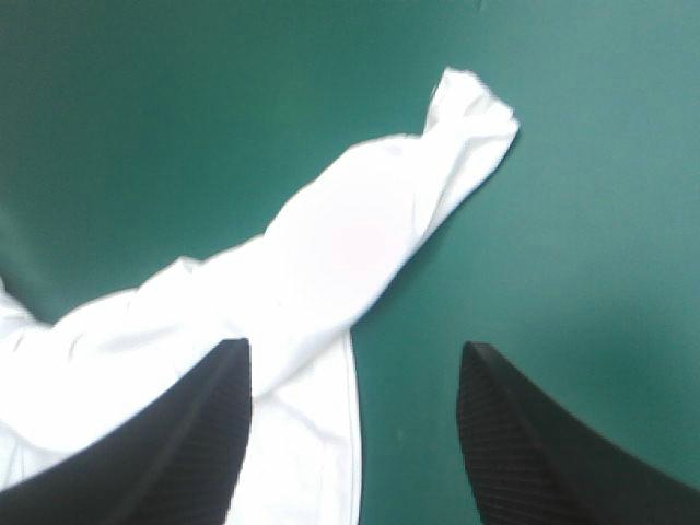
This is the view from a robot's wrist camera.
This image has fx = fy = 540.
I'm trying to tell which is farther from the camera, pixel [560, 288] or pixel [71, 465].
Pixel [560, 288]
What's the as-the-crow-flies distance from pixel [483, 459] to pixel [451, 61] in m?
About 0.235 meters
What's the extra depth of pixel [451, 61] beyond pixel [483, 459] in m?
About 0.189 meters
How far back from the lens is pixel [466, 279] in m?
About 0.272 meters
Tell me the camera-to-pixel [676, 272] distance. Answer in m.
About 0.230 meters
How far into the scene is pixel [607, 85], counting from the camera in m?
About 0.251 meters
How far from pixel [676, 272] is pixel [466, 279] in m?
About 0.090 meters
